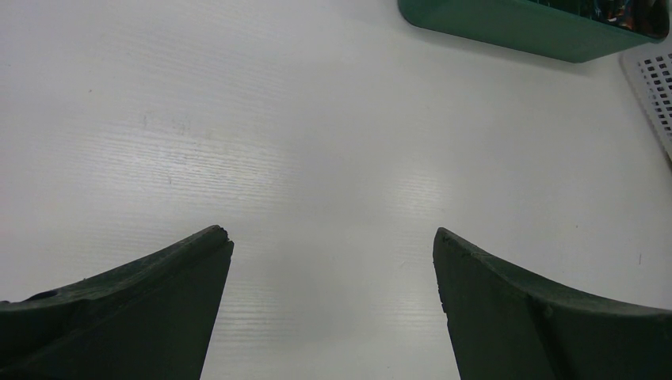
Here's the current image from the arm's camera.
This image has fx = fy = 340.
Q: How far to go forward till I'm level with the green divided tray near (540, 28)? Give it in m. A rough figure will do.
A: 0.27
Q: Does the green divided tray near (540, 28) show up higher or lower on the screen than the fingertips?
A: higher
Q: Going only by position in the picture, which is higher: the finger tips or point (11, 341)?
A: the finger tips
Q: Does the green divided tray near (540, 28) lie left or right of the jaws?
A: right
